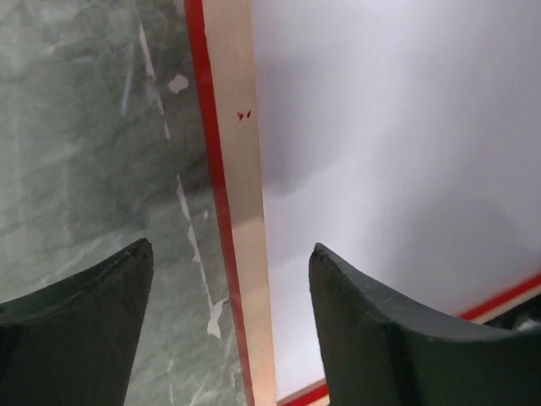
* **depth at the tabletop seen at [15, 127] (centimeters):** 11.5
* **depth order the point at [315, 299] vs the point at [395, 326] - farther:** point at [315, 299]
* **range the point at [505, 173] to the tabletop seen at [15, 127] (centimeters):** 29.5
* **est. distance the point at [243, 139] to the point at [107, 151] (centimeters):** 5.1
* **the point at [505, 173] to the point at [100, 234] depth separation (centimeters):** 12.0
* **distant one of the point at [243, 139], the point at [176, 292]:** point at [176, 292]
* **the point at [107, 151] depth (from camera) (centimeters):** 13.3
